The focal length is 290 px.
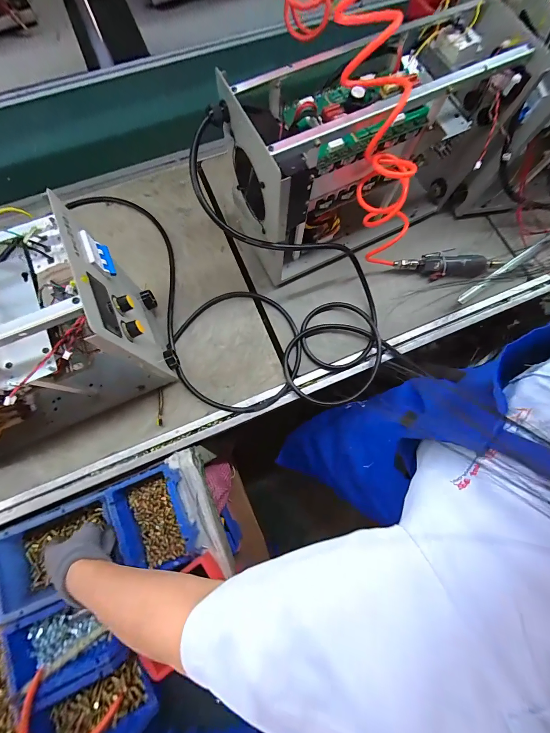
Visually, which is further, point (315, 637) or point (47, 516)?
point (47, 516)

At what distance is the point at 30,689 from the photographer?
43.8cm

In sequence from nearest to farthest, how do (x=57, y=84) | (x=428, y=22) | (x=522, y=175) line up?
(x=428, y=22), (x=522, y=175), (x=57, y=84)

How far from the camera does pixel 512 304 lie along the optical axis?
0.67 m

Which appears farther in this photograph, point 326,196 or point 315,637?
point 326,196

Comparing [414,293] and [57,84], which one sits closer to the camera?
[414,293]

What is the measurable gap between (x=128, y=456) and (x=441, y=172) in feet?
2.89

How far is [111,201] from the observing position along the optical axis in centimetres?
69.5

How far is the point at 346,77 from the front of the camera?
0.40 metres

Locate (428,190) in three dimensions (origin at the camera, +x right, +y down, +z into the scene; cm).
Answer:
(36.1, -41.7, 67.9)

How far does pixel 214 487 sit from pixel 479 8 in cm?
98.9

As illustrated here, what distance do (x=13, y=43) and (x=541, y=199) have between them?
150.5 centimetres

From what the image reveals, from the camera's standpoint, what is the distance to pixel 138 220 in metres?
0.69

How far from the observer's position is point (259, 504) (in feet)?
3.77

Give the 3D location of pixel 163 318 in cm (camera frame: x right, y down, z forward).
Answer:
(-23.8, -10.3, 62.4)

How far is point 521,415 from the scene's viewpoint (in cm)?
22.5

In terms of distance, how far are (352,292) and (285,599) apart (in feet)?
1.93

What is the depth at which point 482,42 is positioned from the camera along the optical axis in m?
0.46

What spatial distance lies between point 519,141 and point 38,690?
1.15 m

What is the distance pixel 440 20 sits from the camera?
0.43 meters

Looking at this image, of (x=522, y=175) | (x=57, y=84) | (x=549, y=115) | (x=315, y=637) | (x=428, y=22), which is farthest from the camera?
(x=57, y=84)

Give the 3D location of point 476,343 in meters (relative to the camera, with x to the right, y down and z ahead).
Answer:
(0.584, -0.068, 0.853)

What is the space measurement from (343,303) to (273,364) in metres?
0.20
